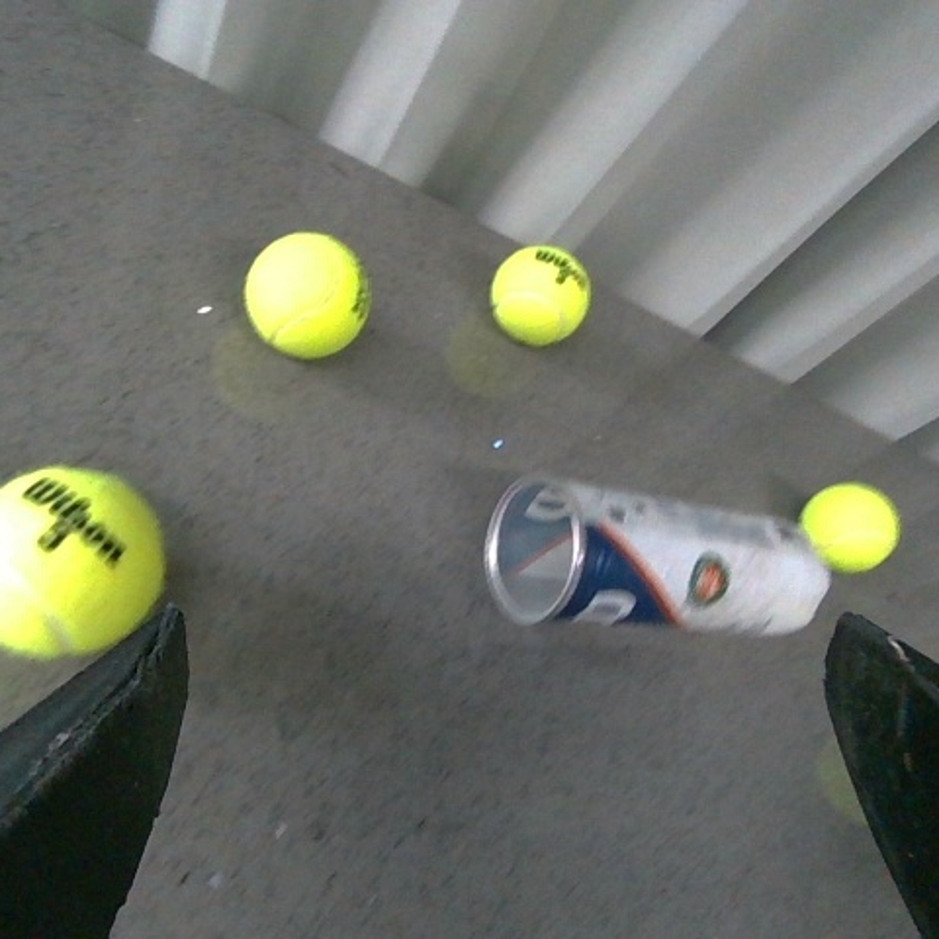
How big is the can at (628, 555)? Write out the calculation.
Real span ≈ 17.0 cm
Endpoints: (485, 548), (821, 565)
Span in pixels = √((821 - 485)² + (565 - 548)²) = 336 px
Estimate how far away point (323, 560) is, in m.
0.377
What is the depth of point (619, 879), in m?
0.369
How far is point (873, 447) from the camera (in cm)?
78.8
